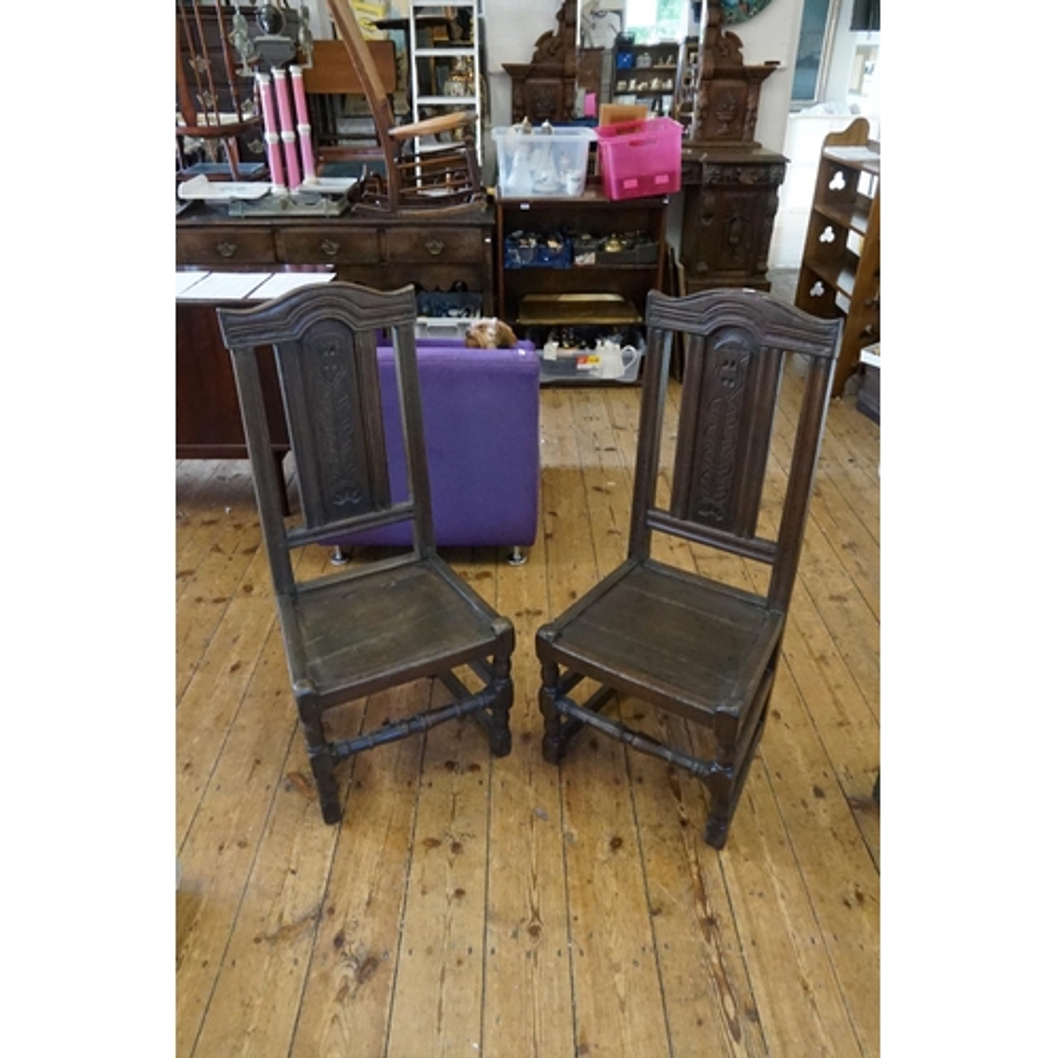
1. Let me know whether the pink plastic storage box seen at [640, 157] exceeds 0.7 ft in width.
Yes
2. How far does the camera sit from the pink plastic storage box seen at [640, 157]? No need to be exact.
About 12 ft
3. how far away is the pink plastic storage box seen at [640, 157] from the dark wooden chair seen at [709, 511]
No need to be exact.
About 6 ft
